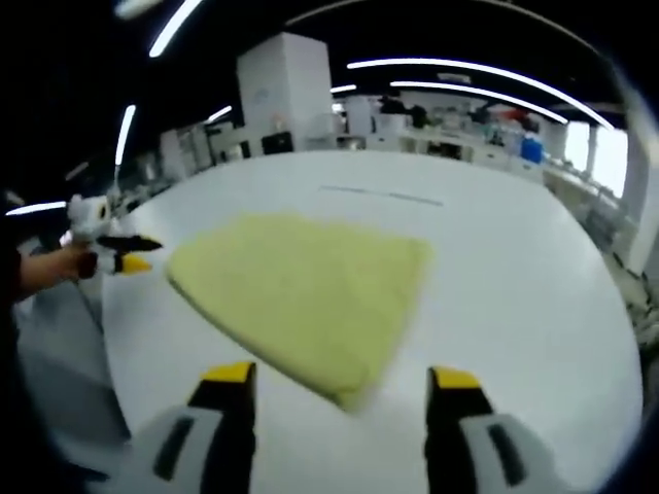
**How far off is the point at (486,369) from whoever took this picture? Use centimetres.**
~13.3 centimetres

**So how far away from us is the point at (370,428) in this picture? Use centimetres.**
~11.6 centimetres

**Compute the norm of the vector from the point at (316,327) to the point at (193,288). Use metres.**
~0.191 metres

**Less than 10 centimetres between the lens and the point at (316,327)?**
No

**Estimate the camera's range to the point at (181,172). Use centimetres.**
~424.8 centimetres

